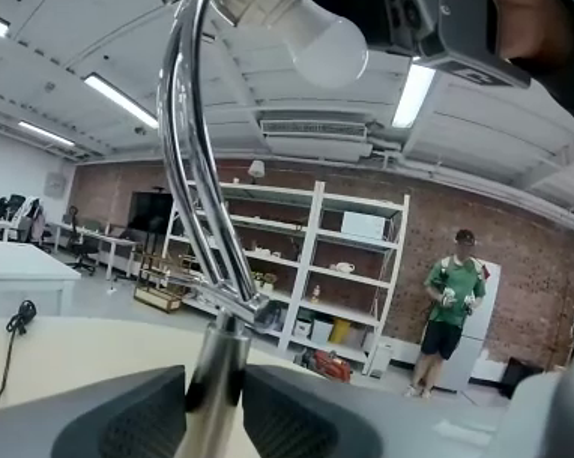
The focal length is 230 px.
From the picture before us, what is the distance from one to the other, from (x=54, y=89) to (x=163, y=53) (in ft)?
7.168

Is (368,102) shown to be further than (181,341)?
Yes

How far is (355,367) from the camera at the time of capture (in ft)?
8.380

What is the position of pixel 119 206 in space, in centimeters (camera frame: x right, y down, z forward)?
(-373.3, -63.3, 423.2)

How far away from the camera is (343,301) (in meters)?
3.213

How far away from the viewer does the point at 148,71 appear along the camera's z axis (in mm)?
2211

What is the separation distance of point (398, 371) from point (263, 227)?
8.910ft

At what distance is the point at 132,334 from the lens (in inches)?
17.25

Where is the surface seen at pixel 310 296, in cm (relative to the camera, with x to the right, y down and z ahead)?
(35.7, 95.3, 322.7)

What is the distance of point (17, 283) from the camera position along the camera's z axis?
1.391ft

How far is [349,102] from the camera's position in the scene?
268.5cm

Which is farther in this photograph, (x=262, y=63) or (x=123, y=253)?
(x=123, y=253)

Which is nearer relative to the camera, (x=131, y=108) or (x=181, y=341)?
(x=181, y=341)

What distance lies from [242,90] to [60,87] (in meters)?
2.857

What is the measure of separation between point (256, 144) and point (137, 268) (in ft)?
10.557

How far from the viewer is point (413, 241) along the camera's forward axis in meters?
3.251

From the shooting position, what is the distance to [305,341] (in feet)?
8.362

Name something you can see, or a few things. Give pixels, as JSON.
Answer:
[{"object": "bare white bulb", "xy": [326, 45]}, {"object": "thin upright post", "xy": [203, 457]}]
